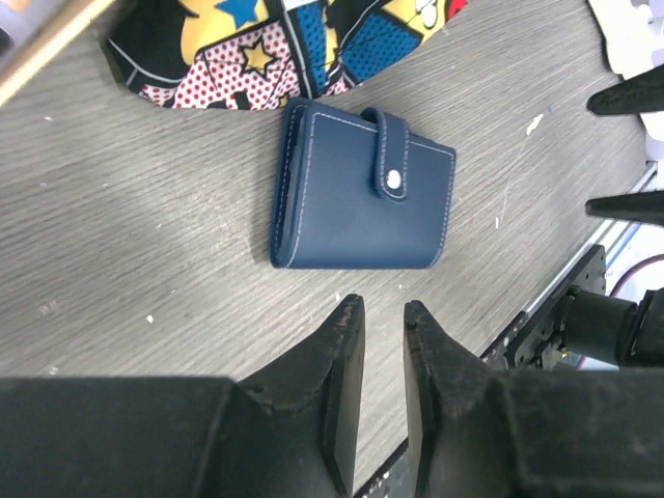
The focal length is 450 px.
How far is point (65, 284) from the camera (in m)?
0.154
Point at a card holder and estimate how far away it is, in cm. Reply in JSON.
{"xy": [365, 173], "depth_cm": 21.6}
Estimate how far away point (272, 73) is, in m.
0.185
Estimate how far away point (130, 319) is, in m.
0.171
